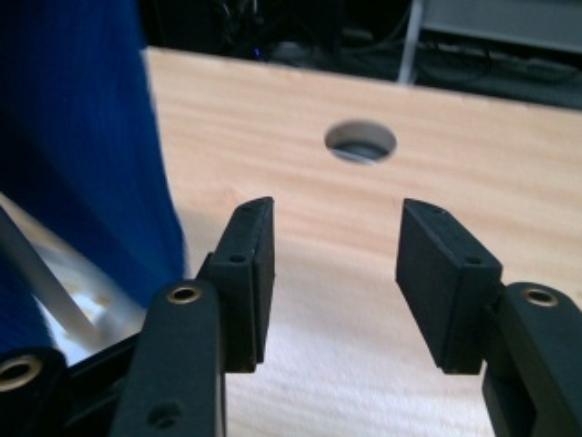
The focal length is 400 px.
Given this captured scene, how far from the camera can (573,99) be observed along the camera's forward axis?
145.8cm

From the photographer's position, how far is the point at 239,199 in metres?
0.24

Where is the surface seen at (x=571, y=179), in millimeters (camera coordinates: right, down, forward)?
(176, -24, 239)

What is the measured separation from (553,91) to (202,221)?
5.691ft

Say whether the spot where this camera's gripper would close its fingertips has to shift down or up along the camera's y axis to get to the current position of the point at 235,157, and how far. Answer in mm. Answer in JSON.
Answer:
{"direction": "up", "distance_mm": 47}

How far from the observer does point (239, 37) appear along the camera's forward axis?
1.60 m

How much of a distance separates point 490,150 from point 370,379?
18.1 cm

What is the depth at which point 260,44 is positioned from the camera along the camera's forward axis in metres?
1.71

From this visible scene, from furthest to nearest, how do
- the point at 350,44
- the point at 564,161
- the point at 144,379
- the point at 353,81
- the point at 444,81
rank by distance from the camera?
the point at 350,44 → the point at 444,81 → the point at 353,81 → the point at 564,161 → the point at 144,379

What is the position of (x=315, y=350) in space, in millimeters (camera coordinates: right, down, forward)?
(11, 58, 172)

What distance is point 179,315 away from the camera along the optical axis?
0.213ft

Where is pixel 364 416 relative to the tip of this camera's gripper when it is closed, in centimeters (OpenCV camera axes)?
(1.6, 7.1, 4.1)

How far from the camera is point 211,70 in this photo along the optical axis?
1.160ft

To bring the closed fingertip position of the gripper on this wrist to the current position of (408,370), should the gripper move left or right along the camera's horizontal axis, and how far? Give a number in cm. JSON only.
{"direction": "right", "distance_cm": 3.7}

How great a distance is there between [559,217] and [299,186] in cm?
15.1

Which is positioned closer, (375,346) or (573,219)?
(375,346)

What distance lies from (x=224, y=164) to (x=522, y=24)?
1.39m

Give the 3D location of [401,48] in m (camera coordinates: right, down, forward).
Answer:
(0.490, -0.756, 1.734)

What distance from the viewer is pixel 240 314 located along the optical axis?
7.6 cm

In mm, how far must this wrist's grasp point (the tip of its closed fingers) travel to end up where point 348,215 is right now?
116

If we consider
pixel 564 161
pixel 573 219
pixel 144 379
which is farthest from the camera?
pixel 564 161

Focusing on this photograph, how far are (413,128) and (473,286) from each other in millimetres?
229

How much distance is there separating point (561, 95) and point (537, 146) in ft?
5.12

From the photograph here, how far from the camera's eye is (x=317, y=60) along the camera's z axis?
5.700ft

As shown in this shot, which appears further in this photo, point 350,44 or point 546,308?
point 350,44

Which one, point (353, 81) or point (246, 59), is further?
point (246, 59)

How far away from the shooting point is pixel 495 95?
1.49 metres
